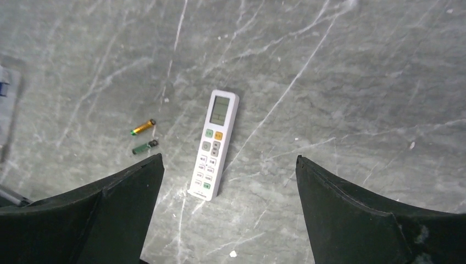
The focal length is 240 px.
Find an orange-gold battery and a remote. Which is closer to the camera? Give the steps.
Orange-gold battery: pixel (149, 124), depth: about 36.6 cm
Remote: pixel (223, 102), depth: about 31.8 cm
Compare the depths: 31.8 < 36.6
Answer: remote
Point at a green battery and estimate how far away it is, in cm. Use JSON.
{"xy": [153, 143], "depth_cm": 36.6}
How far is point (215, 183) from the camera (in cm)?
32.1
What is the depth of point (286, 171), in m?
0.311
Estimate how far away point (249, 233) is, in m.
0.324
